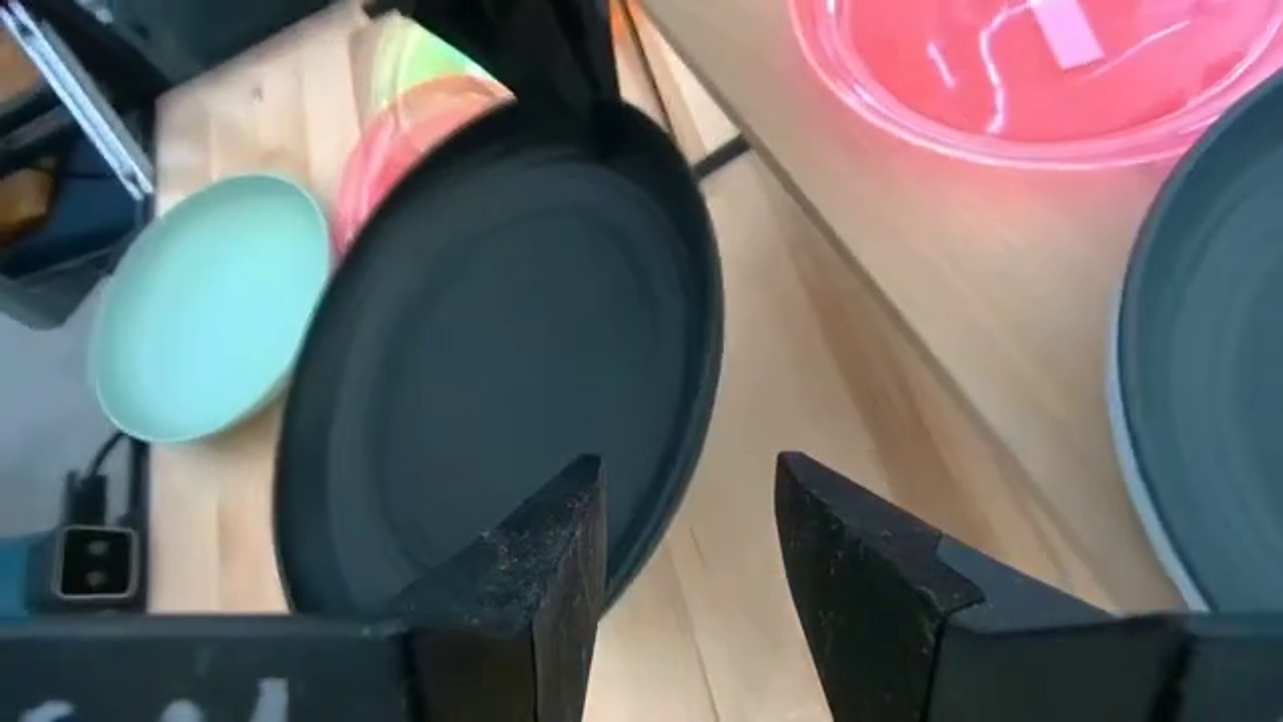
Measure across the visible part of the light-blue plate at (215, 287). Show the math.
True size ≈ 20.4 cm
Edges: (153, 440), (261, 174)
Size in the image = √((261 − 153)² + (440 − 174)²) = 287 px
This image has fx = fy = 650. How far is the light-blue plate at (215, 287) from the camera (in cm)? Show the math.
Distance from the camera = focal length × true size / size in the image = 650 × 20.4 / 287 = 46.2 cm
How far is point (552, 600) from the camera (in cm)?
6.4
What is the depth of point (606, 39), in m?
0.20
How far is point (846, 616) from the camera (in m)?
0.08
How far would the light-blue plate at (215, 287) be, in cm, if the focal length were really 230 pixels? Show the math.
Distance from the camera = focal length × true size / size in the image = 230 × 20.4 / 287 = 16.3 cm
